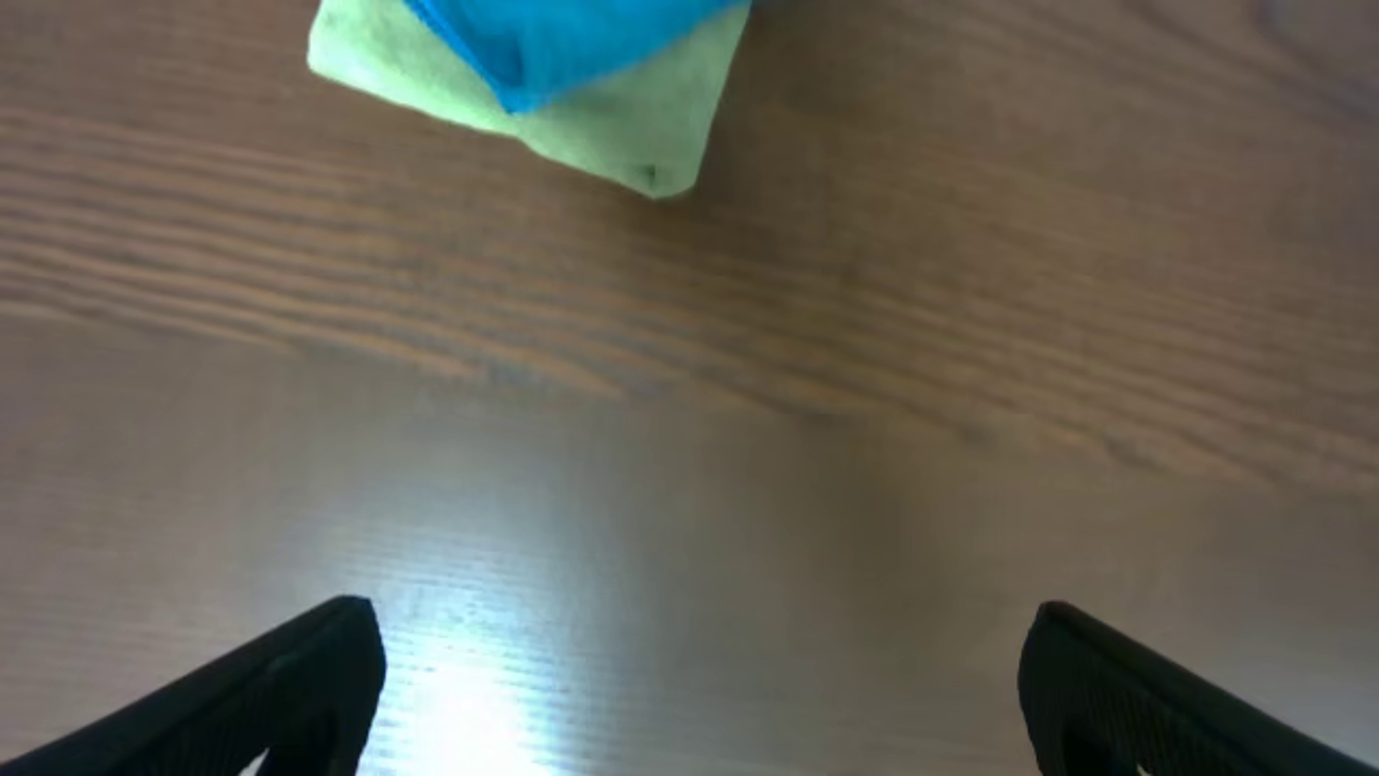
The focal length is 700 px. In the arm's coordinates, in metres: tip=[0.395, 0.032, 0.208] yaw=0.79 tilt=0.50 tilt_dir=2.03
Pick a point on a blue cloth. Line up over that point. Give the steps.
Blue cloth: pixel (539, 44)
Where the gripper would land: (608, 471)
Gap right in the image ≈ -0.028 m
Gap up in the image ≈ 0.149 m
Image right, in the arm's axes = (cos(yaw), sin(yaw)) = (cos(0.79), sin(0.79)) = (0.704, 0.710)
Image up, in the arm's axes = (-sin(yaw), cos(yaw)) = (-0.710, 0.704)
Move = gap right × image right + gap up × image up = -0.028 × (0.704, 0.710) + 0.149 × (-0.710, 0.704) = (-0.126, 0.085) m
Target = tip + move = (0.395, 0.032) + (-0.126, 0.085) = (0.269, 0.117) m
Distance to move = √((-0.126)² + 0.085²) = 0.152 m
Already lined up (within 0.02 m)? 0.152 ≥ 0.02, so no
